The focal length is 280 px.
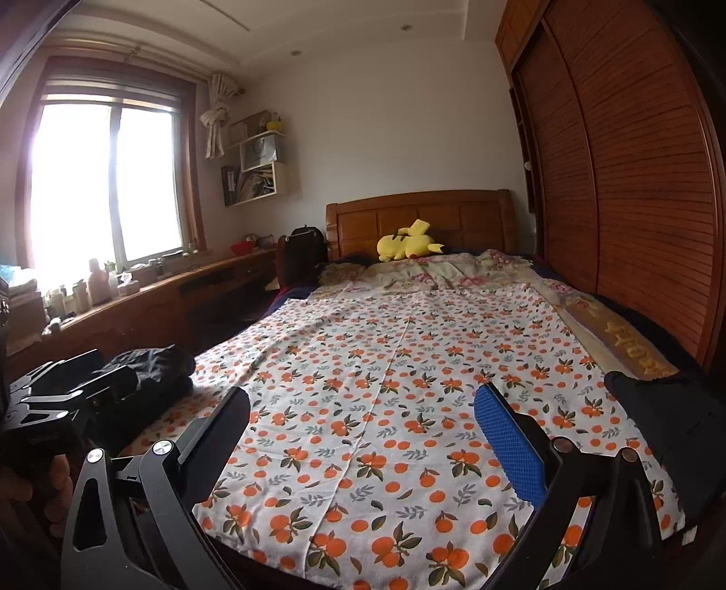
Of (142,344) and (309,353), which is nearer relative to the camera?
(309,353)

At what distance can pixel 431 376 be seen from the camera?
598mm

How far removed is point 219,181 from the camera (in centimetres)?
205.8

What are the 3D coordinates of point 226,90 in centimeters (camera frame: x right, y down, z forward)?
(-119.8, -191.4, 165.5)

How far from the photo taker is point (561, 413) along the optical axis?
0.386 m

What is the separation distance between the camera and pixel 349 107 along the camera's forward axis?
6.267ft

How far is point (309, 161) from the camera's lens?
7.008 ft

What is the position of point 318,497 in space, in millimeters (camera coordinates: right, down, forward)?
(-62, 256, 316)

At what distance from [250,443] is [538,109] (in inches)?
78.26

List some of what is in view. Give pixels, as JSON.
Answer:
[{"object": "bright wood-framed window", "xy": [106, 181]}]

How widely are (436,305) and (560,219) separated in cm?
92.9

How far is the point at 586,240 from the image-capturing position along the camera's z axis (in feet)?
3.042

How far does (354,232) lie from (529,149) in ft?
4.726

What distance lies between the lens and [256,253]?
2.067m

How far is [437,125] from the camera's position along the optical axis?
180.2cm

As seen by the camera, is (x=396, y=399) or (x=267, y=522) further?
(x=396, y=399)

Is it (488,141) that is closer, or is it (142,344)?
(142,344)

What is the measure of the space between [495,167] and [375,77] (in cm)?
126.7
